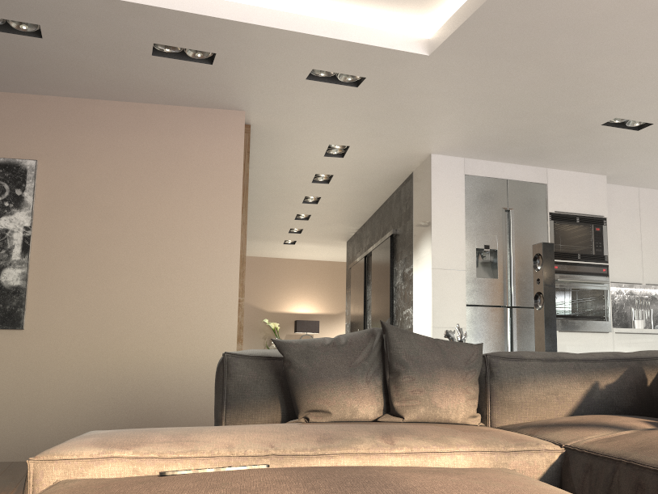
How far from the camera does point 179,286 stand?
5.13 m

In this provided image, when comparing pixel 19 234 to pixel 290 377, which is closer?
pixel 290 377

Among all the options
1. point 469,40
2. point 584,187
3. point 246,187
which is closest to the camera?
point 469,40

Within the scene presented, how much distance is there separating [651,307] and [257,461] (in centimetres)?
657

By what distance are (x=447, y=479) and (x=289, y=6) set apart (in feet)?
11.5

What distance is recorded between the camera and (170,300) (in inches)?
201

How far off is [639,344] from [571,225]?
4.38ft

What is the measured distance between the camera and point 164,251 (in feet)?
16.9

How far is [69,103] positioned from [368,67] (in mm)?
2198

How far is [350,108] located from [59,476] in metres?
3.78

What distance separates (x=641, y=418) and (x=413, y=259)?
4.33 m

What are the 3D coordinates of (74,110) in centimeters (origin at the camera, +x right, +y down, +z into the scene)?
(-179, -97, 523)

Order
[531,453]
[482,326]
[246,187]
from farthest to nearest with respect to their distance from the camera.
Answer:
[482,326] > [246,187] > [531,453]

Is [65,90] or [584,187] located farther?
[584,187]

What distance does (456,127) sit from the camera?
558cm

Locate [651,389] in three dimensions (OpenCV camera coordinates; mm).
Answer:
(1372, 607, 2920)

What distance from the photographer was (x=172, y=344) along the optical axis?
16.6ft

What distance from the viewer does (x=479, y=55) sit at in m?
4.28

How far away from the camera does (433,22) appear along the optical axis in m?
4.29

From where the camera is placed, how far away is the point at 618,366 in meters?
2.96

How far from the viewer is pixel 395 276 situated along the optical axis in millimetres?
7460

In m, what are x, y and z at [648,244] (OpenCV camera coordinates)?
(3.33, -0.03, 7.16)

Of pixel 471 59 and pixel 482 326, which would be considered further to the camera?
pixel 482 326
